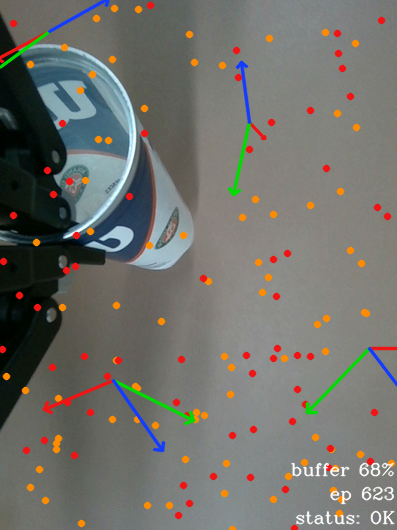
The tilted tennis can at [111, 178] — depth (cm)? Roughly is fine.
about 19 cm
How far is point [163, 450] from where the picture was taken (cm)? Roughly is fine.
about 45 cm
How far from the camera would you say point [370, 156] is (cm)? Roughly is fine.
about 32 cm
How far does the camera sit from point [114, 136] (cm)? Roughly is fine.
about 18 cm
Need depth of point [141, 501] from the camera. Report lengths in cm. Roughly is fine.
about 49 cm
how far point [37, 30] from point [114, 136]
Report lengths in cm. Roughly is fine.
about 27 cm
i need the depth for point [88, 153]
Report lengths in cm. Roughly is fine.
about 18 cm
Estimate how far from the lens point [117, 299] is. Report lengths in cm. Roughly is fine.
about 40 cm
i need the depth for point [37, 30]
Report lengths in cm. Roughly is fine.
about 34 cm
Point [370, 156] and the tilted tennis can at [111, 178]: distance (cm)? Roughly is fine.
about 27 cm
